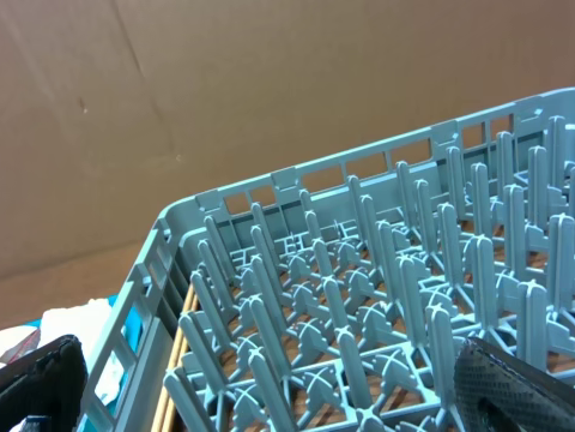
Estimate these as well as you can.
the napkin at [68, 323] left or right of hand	left
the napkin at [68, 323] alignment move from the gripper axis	0.196 m to the left, then 0.182 m down
